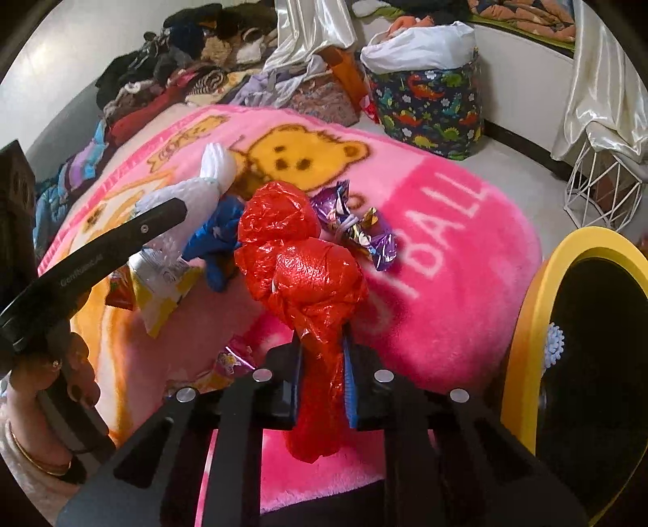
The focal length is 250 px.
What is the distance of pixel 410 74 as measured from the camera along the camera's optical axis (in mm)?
672

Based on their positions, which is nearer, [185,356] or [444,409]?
[444,409]

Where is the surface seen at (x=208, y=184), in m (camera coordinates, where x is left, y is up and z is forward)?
(0.093, 0.066, 0.181)

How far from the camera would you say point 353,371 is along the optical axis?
0.081m

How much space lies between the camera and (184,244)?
0.555ft

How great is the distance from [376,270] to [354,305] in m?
0.064

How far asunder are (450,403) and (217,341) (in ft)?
0.500

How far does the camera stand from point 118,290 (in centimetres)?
17.2

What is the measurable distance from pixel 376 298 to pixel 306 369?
0.241ft

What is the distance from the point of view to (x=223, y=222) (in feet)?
0.628

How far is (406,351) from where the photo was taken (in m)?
0.136

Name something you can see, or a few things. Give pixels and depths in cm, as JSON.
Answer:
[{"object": "blue scrap", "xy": [217, 239], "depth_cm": 18.5}, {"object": "purple wrapper", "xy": [357, 227], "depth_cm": 16.4}, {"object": "yellow bin", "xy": [527, 324], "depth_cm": 9.9}, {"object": "red bag", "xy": [302, 268], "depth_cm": 10.7}]

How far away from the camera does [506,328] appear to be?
5.33 inches

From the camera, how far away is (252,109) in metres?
0.426

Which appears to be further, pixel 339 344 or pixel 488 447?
pixel 339 344

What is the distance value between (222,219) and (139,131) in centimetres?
133.7

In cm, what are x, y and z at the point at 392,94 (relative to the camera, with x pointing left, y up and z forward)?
(-28.9, 70.5, 81.8)

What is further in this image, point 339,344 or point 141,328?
point 141,328
